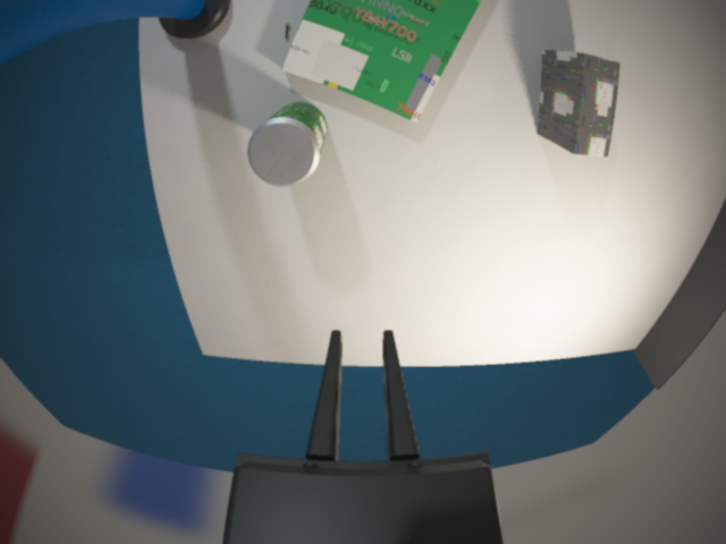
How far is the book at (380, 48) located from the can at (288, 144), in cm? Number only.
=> 15.8
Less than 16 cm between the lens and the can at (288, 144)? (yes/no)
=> no
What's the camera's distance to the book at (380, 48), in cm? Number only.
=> 28.8
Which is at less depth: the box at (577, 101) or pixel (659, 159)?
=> box at (577, 101)
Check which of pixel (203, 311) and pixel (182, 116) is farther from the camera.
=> pixel (203, 311)
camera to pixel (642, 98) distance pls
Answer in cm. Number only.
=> 31.5
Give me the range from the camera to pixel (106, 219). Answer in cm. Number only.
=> 127.4
